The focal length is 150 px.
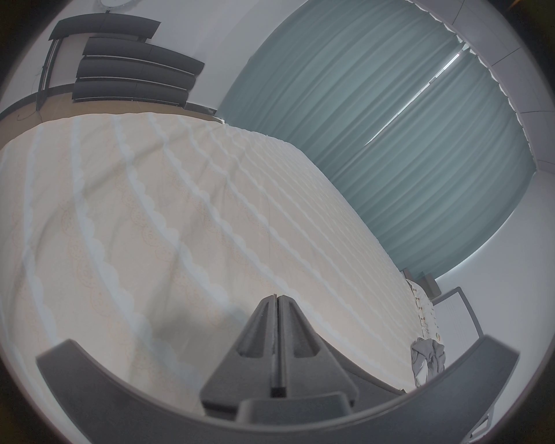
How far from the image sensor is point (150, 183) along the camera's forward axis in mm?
162

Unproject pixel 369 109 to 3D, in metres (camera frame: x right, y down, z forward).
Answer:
(0.810, -0.971, 0.977)

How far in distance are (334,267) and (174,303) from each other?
324 millimetres

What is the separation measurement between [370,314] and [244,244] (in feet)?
1.23

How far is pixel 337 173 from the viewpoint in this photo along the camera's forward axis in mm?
1321

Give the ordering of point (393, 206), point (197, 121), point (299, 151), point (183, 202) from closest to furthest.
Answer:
point (183, 202), point (197, 121), point (299, 151), point (393, 206)

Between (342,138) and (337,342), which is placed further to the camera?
(342,138)

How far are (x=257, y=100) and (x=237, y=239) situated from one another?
183.5cm

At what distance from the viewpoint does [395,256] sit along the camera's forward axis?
4.312ft

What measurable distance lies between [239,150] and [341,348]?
1.627ft

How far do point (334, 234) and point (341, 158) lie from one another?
1.10 m

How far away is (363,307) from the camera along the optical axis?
31.3 cm

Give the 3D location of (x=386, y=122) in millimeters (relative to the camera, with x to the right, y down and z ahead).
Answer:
(939, -842, 951)

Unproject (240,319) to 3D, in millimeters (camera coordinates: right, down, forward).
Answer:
(-39, 104, 140)

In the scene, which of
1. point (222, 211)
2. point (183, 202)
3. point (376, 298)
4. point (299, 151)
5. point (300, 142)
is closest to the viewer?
point (183, 202)

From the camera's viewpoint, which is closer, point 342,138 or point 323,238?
point 323,238

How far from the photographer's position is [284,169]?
0.52 metres

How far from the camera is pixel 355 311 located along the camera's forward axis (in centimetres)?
28.1

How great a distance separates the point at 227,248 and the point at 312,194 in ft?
1.45

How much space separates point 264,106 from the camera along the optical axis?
139.9cm

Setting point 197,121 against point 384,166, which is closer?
point 197,121

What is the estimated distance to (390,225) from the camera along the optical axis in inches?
48.80

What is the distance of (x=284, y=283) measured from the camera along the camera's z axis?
0.696 feet
